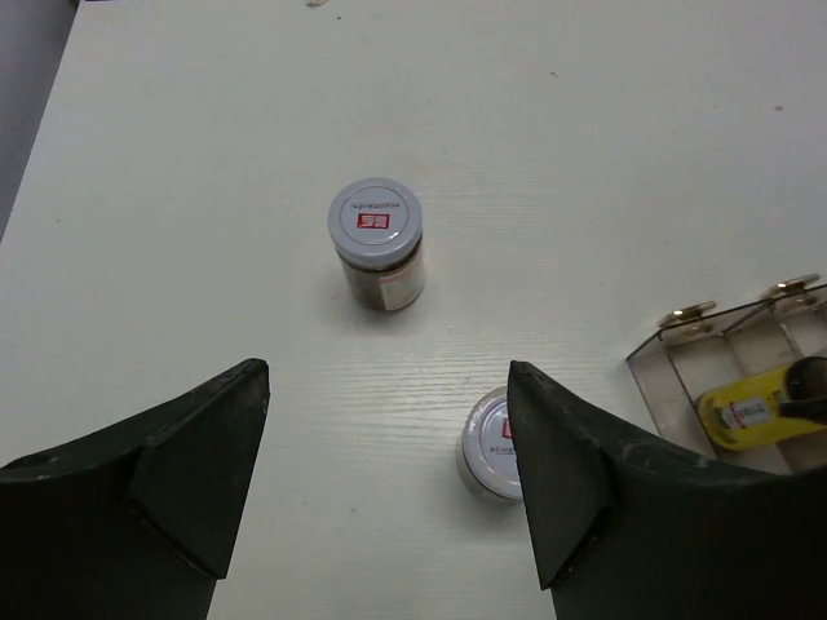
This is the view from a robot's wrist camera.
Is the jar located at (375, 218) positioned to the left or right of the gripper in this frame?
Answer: The jar located at (375, 218)? left.
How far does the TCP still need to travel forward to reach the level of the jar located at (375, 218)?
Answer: 17.3 cm ahead.
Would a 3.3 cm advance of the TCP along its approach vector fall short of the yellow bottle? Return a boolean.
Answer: True
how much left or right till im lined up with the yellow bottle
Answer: 21.1 cm right, more or less.
